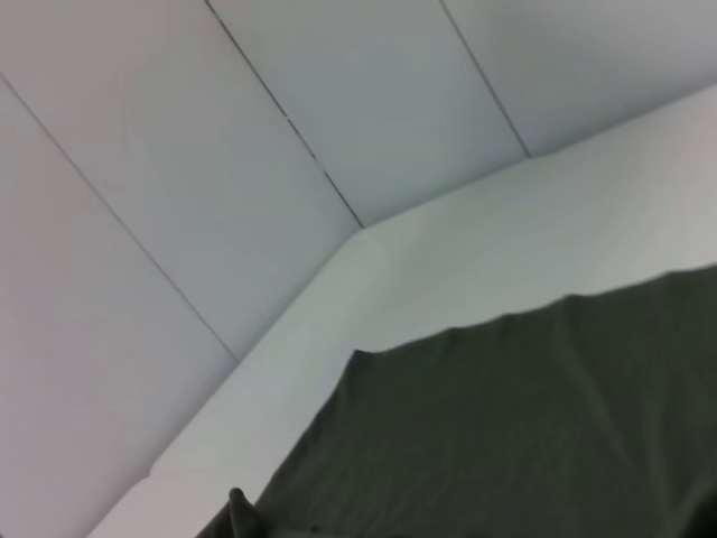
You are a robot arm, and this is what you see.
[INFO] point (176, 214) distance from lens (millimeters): 1041
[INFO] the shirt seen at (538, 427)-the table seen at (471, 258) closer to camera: shirt
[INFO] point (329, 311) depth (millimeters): 1005
